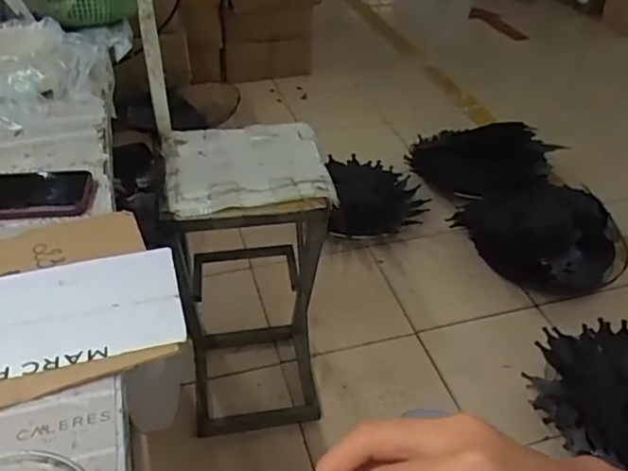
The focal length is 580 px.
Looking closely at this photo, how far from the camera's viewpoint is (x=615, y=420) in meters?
1.328

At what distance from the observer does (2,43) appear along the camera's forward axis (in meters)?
0.881

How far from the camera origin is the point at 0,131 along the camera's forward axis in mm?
812

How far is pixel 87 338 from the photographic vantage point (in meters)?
0.514

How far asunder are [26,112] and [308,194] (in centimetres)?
45.8

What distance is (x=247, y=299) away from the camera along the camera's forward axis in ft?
5.815

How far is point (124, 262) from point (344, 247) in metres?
1.352

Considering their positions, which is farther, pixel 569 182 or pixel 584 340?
pixel 569 182

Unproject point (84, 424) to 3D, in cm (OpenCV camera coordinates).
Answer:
(-18.5, 15.2, 46.4)

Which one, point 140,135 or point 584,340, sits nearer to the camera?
point 584,340

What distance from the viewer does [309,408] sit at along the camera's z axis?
55.40 inches

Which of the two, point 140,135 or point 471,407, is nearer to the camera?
point 471,407

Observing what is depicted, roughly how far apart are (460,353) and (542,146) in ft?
3.350

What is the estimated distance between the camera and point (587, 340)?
61.04 inches

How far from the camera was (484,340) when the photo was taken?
1.627 metres

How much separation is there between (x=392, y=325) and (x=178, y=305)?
115.8 centimetres

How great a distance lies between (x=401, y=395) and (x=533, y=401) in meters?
0.311

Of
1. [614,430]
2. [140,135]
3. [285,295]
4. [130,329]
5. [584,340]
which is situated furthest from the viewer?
[140,135]

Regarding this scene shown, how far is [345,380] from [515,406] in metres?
0.418

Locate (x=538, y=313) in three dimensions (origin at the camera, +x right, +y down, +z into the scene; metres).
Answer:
(0.662, 0.230, 1.698)

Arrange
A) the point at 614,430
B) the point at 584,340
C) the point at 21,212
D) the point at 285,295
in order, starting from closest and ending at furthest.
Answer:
the point at 21,212
the point at 614,430
the point at 584,340
the point at 285,295

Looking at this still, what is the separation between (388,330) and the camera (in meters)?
1.626

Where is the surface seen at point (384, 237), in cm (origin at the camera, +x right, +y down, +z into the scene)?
(23.4, 0.8, 191.7)
